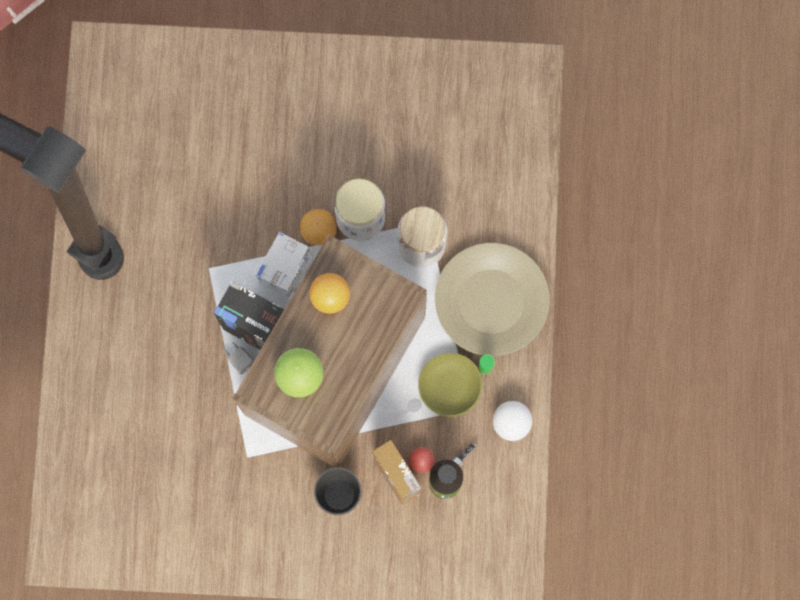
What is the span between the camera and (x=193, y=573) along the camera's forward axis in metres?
3.20

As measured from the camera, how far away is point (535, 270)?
3.28 meters

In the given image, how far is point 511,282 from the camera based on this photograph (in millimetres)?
3289

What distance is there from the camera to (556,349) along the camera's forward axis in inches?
158.95

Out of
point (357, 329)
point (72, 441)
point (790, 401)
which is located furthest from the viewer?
point (790, 401)

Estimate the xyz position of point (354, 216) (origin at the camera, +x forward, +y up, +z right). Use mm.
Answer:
(3184, 141, -77)

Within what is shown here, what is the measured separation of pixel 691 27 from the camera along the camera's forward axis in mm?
4165

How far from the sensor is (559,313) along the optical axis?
159.50 inches

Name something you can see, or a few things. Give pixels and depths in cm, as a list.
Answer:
- cylinder (486, 364): 320.5 cm
- plate (492, 299): 328.4 cm

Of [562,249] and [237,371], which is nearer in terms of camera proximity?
[237,371]

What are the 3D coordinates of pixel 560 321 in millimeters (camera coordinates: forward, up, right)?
(4048, -46, 344)

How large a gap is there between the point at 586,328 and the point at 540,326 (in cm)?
80.6

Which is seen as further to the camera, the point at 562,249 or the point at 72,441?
the point at 562,249

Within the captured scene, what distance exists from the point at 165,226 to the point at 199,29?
365mm

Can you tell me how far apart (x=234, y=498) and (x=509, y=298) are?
58.7 cm

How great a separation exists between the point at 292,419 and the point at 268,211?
1.526 feet

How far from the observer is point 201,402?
3256 millimetres

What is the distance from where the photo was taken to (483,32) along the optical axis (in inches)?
163.92
